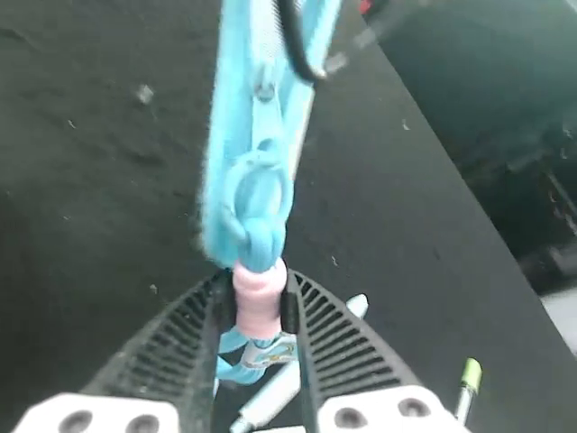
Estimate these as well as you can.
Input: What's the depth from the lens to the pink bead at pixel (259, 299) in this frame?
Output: Its depth is about 12.3 centimeters.
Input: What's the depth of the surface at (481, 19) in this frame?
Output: Its depth is about 66.4 centimeters.
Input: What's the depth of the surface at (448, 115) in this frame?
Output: Its depth is about 80.4 centimeters.
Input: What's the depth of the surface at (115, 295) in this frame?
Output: Its depth is about 23.8 centimeters.
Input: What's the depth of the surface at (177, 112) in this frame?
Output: Its depth is about 32.0 centimeters.
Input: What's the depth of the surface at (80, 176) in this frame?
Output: Its depth is about 26.0 centimeters.
